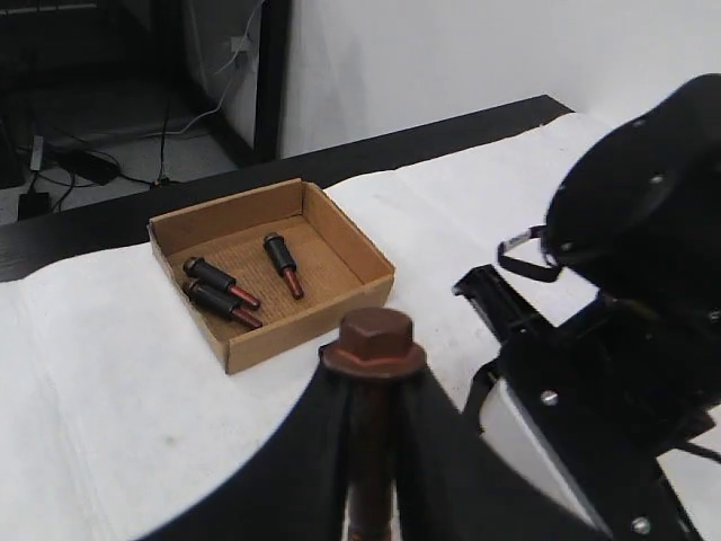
deeper object, the surface at (250, 197) vs the surface at (122, 143) = The surface at (122, 143).
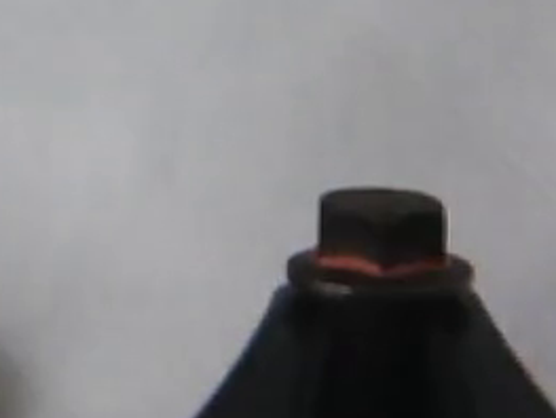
deeper object, the surface at (487, 298) vs the surface at (337, 277) = The surface at (487, 298).
